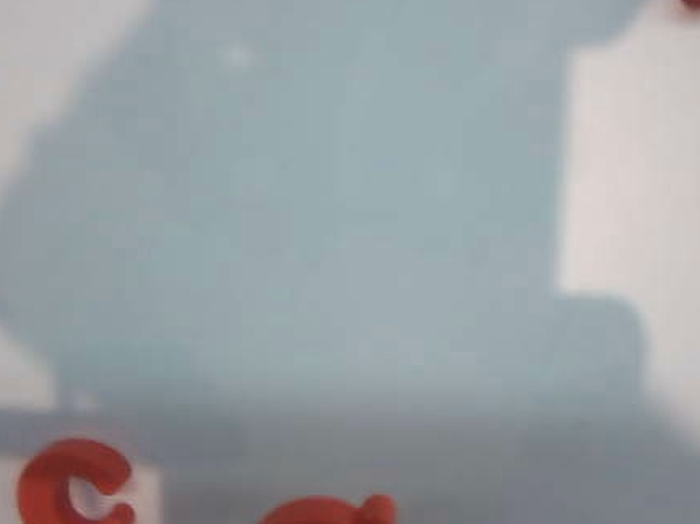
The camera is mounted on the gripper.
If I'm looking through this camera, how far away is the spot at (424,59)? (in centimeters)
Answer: 12.4 cm
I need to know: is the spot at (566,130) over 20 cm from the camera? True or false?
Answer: false
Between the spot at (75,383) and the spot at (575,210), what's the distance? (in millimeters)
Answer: 100 mm
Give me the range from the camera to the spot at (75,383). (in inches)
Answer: 5.8 in
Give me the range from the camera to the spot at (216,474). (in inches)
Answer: 5.8 in
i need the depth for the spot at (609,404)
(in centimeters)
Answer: 13.0 cm
